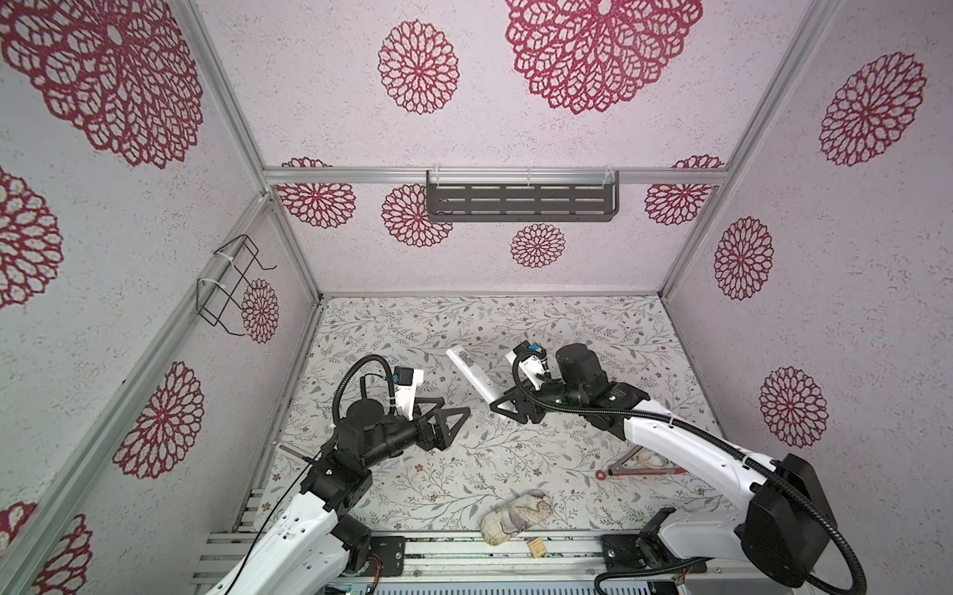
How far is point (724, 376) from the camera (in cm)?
100.4
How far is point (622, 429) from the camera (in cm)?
57.3
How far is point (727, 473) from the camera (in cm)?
45.3
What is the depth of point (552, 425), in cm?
93.9
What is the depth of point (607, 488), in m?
0.84
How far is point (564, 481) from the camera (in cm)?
85.2
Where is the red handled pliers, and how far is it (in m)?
(617, 469), 0.855 m
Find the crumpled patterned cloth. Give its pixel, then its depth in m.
(525, 510), 0.778 m
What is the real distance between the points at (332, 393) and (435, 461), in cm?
34.3
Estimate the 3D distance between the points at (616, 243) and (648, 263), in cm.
15.2
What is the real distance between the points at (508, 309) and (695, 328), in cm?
56.7
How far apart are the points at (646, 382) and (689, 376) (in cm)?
12.9
